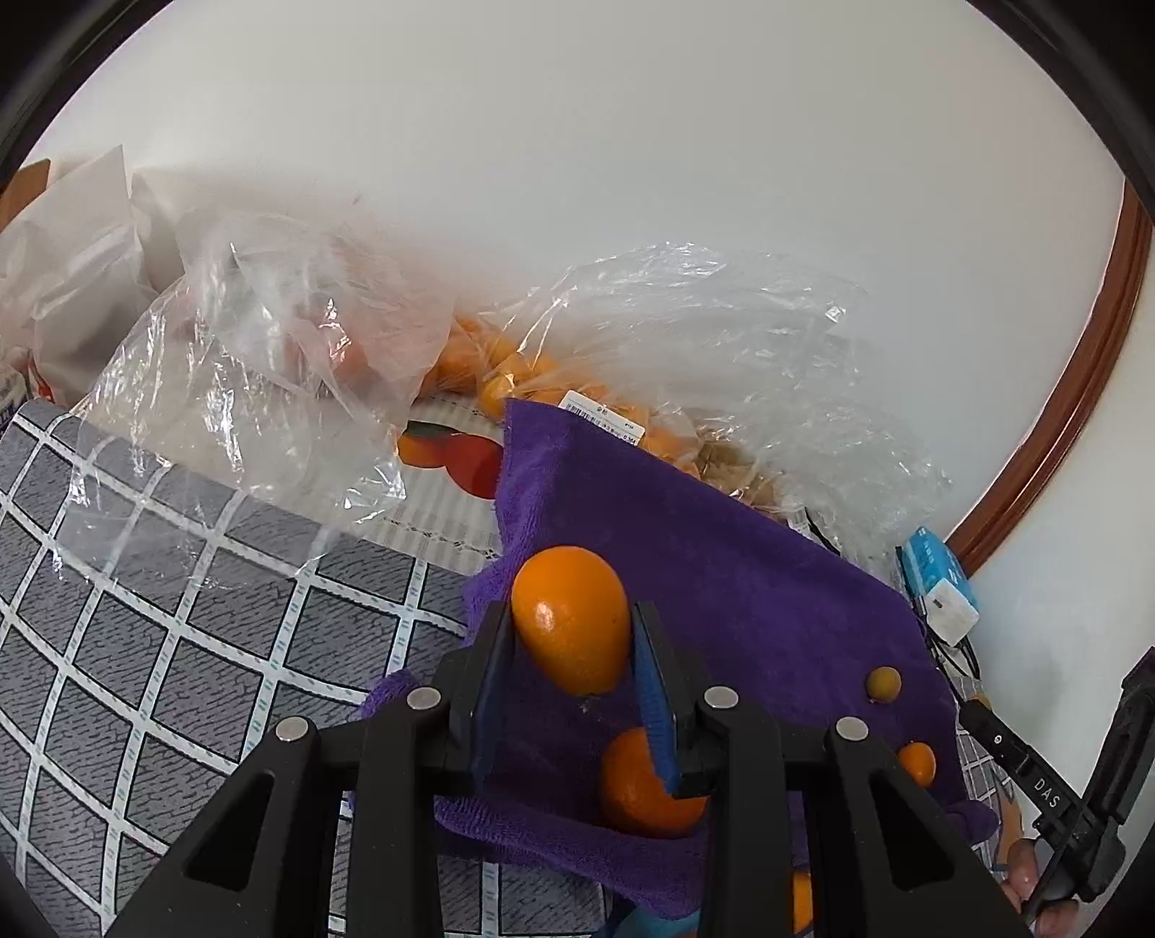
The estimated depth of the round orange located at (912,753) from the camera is 184 mm.
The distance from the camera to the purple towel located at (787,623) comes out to 257 mm.
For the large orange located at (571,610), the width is 28 mm.
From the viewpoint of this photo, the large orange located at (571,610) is 103 mm away.
